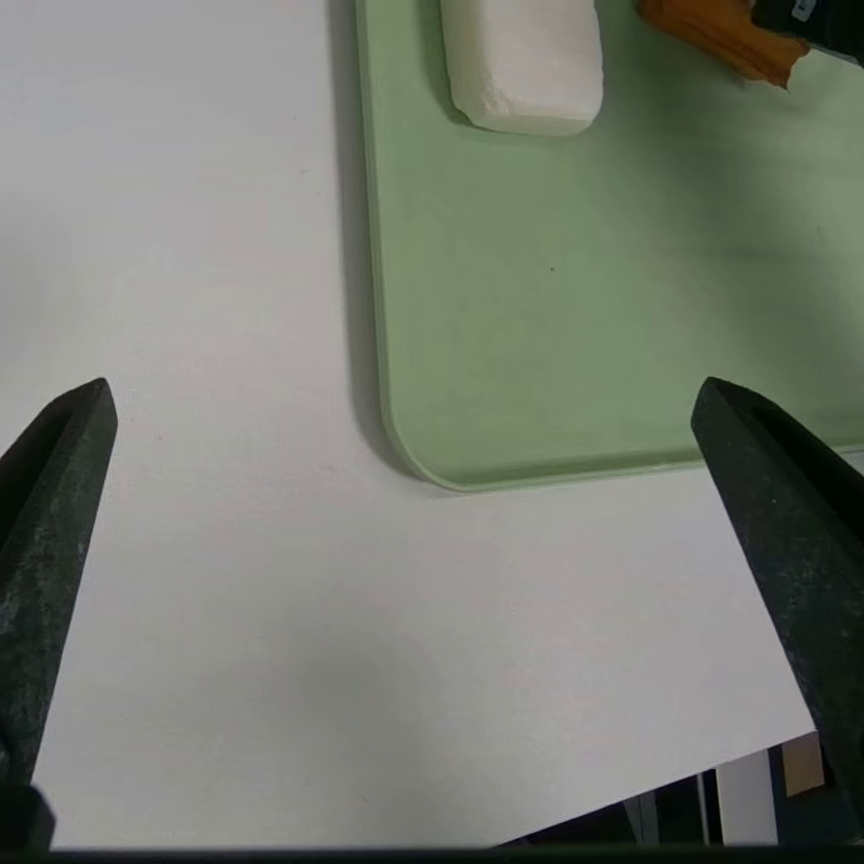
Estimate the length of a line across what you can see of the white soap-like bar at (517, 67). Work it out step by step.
Real size ≈ 6.1 cm
Edges: (448, 67), (601, 67)
Size in pixels = 601 - 448 = 153 px
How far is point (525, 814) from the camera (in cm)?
31.2
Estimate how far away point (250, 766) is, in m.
0.26
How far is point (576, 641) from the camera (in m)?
0.33
